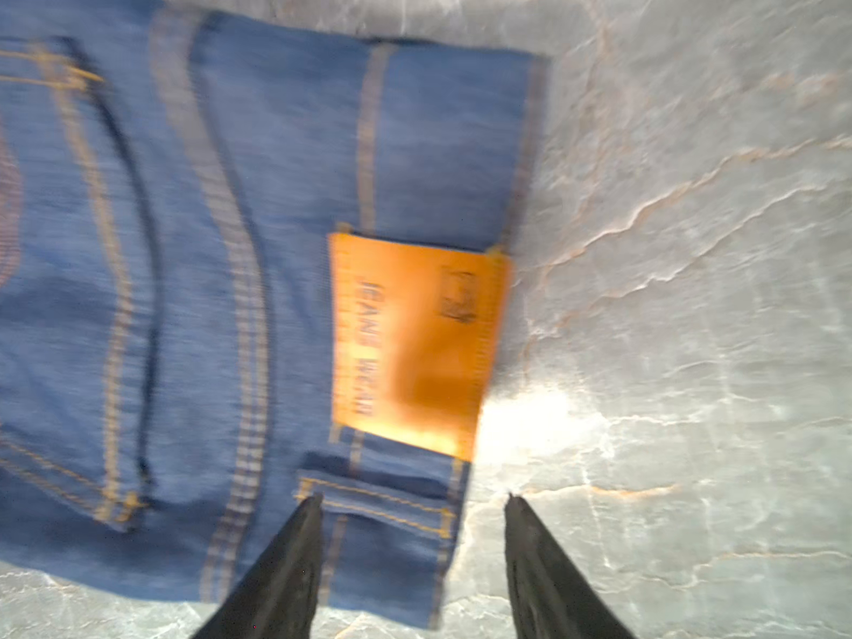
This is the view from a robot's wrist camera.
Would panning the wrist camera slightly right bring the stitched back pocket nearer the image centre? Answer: No
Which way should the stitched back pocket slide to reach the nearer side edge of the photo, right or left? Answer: Left
